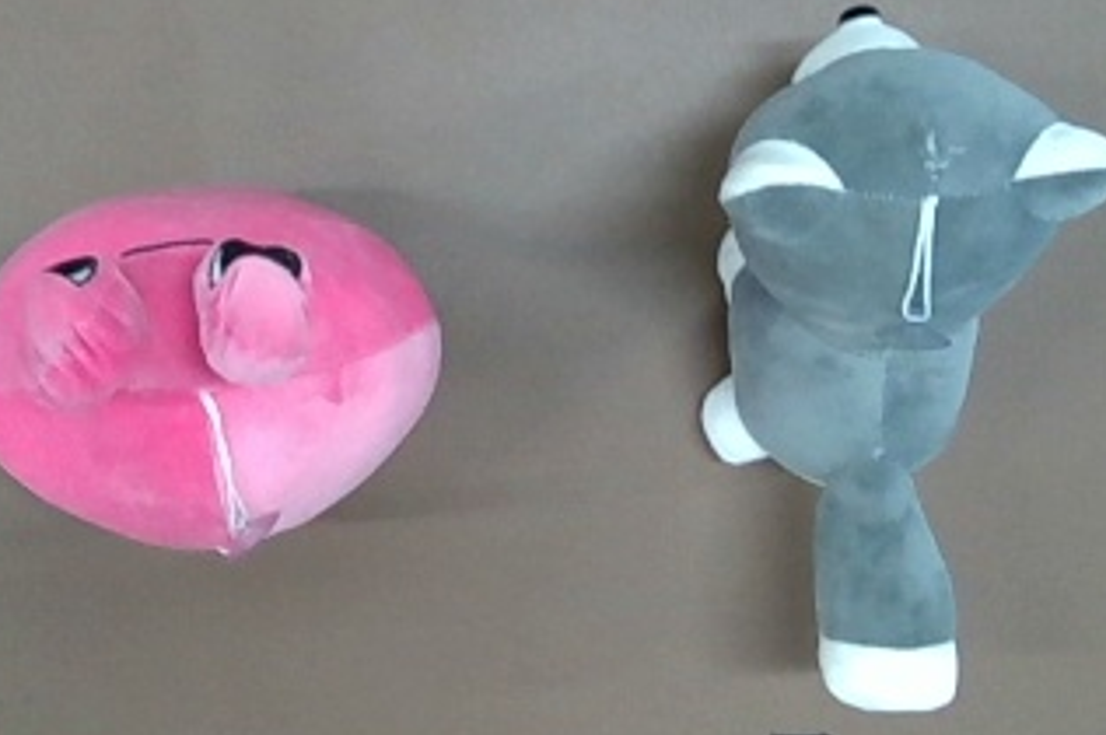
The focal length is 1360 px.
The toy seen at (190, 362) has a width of 0.164 metres.
